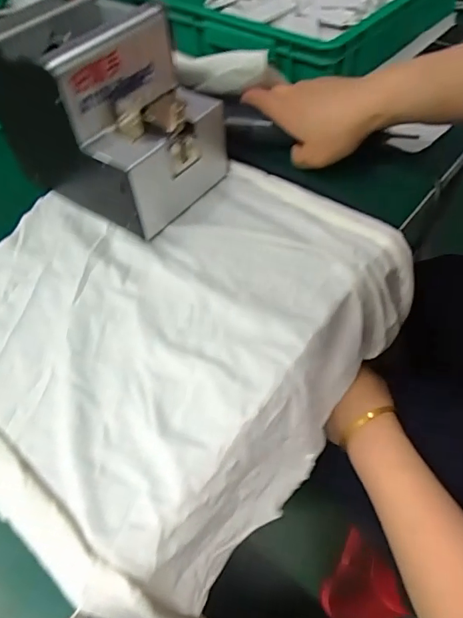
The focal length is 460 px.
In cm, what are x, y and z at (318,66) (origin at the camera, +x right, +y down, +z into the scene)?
(9.2, -25.8, 49.5)

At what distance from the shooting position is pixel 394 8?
1.719 ft

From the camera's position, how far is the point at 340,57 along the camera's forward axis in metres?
0.486

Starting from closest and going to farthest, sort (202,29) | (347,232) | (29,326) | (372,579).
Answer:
(29,326), (347,232), (202,29), (372,579)

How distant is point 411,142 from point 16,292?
406 millimetres

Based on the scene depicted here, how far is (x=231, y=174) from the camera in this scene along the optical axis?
46.9cm

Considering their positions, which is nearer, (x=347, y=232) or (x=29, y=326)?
(x=29, y=326)

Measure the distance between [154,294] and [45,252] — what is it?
0.395 feet

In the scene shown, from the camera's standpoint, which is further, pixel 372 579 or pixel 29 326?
pixel 372 579

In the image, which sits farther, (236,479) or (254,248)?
(254,248)

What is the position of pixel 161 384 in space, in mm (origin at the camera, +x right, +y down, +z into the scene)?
(-51, 55, 332)

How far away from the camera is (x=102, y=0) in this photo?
41.6 centimetres

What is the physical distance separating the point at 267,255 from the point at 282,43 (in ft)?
0.850

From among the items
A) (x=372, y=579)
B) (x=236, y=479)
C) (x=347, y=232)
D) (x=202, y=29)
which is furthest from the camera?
(x=372, y=579)

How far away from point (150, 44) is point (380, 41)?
0.281 m

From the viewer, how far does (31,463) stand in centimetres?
29.8

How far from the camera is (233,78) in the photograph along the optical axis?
18.51 inches

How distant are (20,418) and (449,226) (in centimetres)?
60.6

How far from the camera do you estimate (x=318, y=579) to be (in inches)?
38.10

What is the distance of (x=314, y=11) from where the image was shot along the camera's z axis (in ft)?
1.774

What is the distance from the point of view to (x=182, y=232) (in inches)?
16.68

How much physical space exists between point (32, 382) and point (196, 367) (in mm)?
124

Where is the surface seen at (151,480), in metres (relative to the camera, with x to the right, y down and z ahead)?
(-0.051, 0.110, 0.289)
